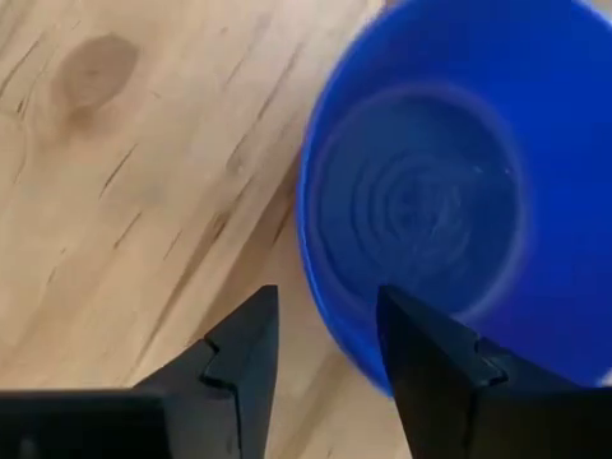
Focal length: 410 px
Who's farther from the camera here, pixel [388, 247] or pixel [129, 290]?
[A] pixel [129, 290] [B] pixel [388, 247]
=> B
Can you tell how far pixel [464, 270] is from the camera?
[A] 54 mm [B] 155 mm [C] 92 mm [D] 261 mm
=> B
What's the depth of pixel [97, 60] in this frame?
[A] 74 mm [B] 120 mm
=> B
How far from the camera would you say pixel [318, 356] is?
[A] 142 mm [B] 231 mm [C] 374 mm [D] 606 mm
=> A
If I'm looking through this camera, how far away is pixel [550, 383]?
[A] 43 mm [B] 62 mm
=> B
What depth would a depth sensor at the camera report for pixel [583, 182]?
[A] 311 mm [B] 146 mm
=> B
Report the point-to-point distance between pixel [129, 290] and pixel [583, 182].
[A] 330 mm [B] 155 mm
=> B
